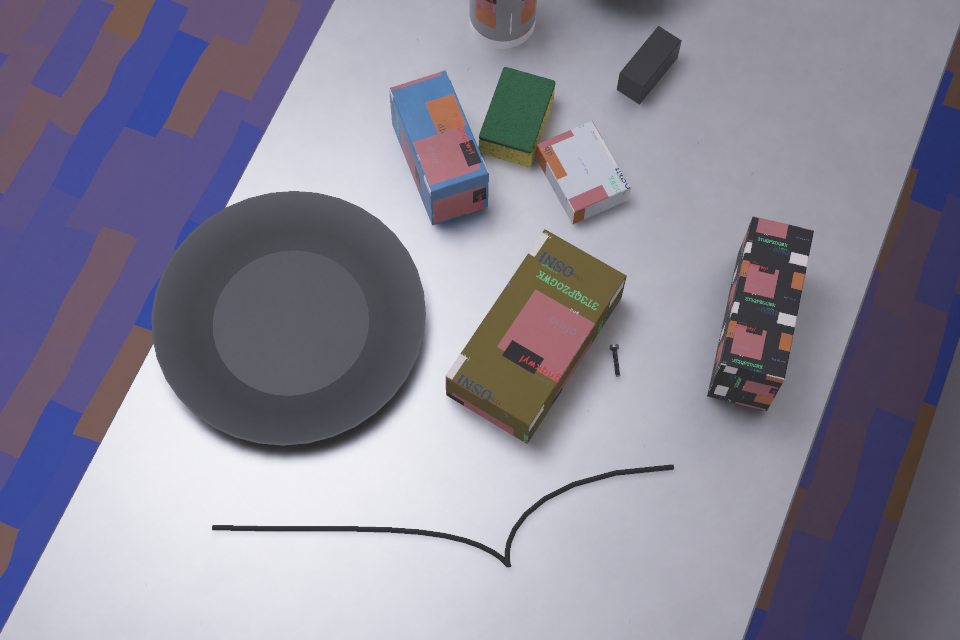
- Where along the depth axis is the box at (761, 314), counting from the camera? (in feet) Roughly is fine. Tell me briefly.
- 5 ft from the camera.
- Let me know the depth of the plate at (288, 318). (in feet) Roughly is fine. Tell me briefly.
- Depth: 5 ft.
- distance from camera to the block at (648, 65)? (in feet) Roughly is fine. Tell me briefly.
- It's roughly 5 ft from the lens.
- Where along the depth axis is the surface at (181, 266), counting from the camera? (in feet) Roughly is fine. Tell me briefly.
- 5 ft.
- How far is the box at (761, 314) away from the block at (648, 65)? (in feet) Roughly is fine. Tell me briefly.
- Somewhere around 1 ft.
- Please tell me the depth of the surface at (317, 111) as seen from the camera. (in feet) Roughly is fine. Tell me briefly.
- Roughly 5 ft.
